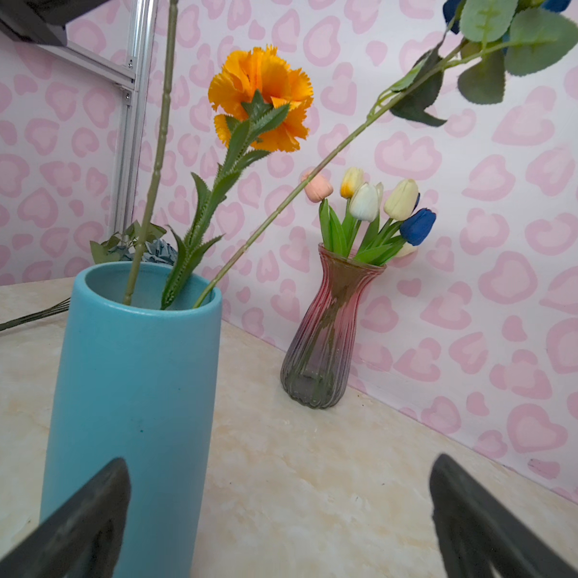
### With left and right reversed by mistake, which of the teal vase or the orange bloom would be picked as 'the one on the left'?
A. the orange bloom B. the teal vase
A

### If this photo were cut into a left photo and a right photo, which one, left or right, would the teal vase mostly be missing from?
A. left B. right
B

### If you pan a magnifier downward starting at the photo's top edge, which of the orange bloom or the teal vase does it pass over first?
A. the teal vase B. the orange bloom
B

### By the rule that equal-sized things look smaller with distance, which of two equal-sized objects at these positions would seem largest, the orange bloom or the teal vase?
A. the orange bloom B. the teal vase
B

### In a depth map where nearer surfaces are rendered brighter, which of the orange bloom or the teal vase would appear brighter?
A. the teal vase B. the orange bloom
A

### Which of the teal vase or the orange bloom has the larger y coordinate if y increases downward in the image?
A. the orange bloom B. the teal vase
B

